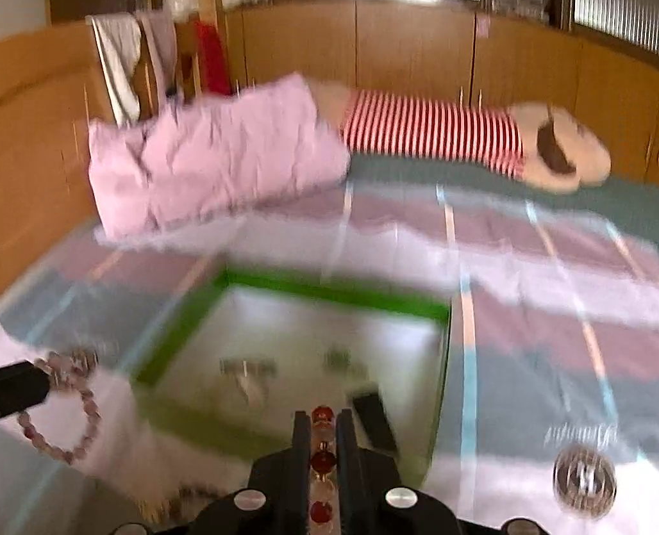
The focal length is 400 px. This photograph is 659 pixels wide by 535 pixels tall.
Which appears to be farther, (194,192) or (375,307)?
(194,192)

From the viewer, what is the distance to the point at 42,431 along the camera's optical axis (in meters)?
0.335

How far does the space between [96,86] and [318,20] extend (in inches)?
30.03

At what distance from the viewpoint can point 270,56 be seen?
122.0cm

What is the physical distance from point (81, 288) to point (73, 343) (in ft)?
0.477

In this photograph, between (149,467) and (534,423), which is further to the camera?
(534,423)

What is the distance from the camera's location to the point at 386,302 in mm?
435

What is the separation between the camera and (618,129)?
108.7 centimetres

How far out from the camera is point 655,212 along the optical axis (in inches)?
35.29

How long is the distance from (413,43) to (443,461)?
123.1cm

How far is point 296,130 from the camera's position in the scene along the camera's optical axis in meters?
0.814

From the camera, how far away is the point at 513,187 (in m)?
0.916

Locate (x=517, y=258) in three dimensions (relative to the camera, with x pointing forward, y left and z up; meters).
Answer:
(0.625, -0.321, 0.023)

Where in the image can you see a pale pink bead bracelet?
(66,412)

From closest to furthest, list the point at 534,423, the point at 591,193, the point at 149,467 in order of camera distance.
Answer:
1. the point at 149,467
2. the point at 534,423
3. the point at 591,193

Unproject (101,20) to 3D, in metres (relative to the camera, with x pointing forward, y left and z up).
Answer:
(0.630, 0.485, 0.564)

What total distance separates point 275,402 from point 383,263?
0.969 feet

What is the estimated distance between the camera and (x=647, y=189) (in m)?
1.075
